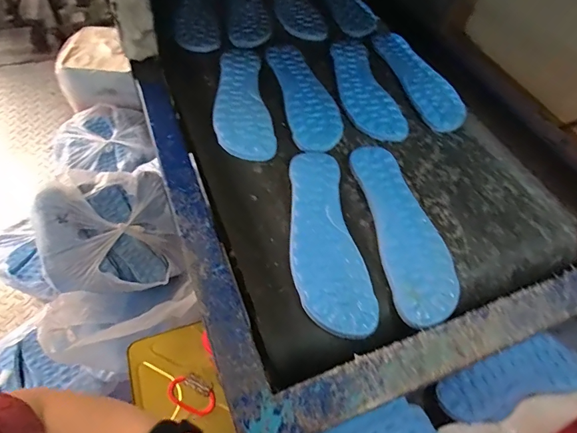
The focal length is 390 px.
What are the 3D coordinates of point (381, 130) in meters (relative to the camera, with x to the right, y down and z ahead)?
(0.138, -0.128, 0.580)

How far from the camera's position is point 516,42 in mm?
673

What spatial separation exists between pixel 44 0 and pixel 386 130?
237.0cm

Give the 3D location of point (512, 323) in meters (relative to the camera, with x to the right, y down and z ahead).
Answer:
(0.240, 0.115, 0.419)

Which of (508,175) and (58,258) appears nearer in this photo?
(508,175)

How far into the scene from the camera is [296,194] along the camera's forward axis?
491 mm

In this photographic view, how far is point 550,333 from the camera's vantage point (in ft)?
1.714

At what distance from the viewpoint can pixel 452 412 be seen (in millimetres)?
456

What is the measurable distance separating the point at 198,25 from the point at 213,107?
21.6 centimetres

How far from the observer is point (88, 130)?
1220mm

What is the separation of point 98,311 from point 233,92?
52.1cm

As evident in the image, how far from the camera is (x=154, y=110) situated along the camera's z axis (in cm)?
58.1

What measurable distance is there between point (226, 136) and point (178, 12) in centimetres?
32.3

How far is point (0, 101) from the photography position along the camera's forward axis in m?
1.554

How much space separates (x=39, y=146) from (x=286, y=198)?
133.2cm

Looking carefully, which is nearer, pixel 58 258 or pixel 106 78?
pixel 58 258

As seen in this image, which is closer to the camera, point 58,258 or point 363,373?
point 363,373

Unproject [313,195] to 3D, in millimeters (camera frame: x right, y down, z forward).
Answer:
(32, -27, 491)

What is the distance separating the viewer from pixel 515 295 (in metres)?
0.440

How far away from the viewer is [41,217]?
778mm

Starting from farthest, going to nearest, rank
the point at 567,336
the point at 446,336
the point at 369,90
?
the point at 369,90 > the point at 567,336 > the point at 446,336

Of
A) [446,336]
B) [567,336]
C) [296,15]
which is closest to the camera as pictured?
[446,336]

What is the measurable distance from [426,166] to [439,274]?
0.577 ft
